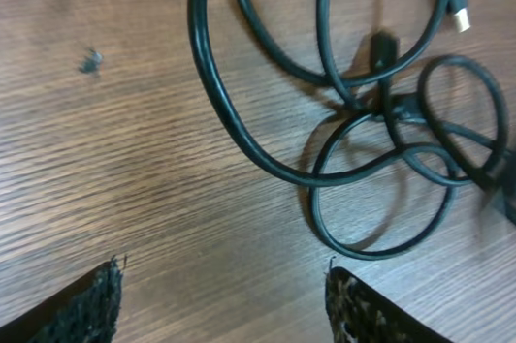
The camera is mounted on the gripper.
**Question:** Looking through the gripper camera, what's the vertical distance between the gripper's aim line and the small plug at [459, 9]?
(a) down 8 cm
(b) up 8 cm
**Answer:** (b)

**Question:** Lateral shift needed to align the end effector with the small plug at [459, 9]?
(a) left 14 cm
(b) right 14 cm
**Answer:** (b)

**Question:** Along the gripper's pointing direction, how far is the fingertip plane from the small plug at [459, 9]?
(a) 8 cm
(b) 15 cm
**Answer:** (b)

